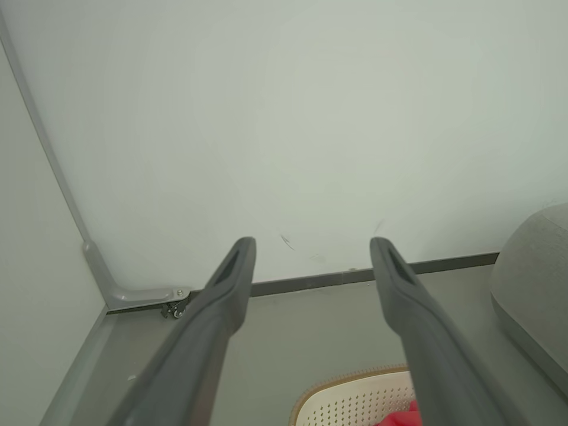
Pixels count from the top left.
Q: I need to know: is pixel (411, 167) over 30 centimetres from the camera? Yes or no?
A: yes
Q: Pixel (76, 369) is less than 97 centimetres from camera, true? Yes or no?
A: yes
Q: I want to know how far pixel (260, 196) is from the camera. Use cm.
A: 75.8
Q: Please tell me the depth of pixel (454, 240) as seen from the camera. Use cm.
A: 84.3
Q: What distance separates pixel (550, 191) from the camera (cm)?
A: 78.3
